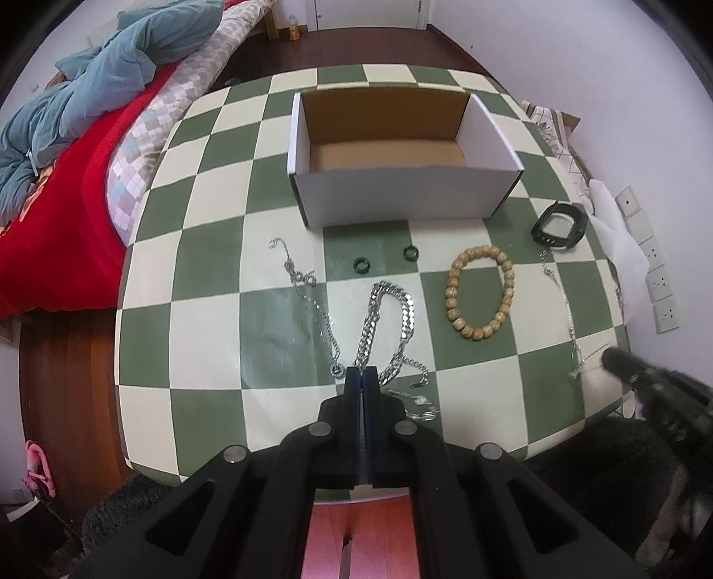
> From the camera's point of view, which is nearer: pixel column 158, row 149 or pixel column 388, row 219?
pixel column 388, row 219
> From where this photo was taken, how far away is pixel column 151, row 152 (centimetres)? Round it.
30 centimeters
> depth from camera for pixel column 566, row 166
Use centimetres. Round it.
58 centimeters
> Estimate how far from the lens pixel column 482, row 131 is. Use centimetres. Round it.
21 centimeters
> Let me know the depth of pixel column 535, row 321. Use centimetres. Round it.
21 centimeters
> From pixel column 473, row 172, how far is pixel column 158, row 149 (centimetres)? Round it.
48 centimeters
